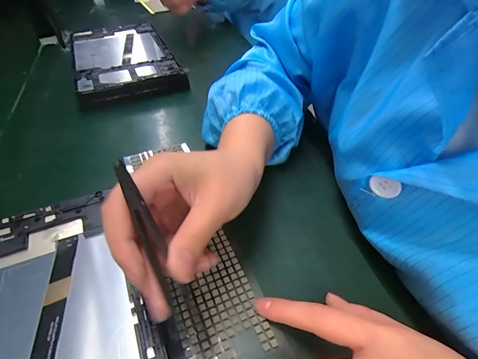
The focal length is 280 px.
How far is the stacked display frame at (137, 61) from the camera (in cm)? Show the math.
Endpoints: (75, 92), (185, 71)
Physical span ≈ 18.8 cm
Apparent span = √((185 − 75)² + (92 − 71)²) = 112 px
Depth = focal length × physical span ÷ apparent span = 280 × 18.8 ÷ 112 = 47.0 cm
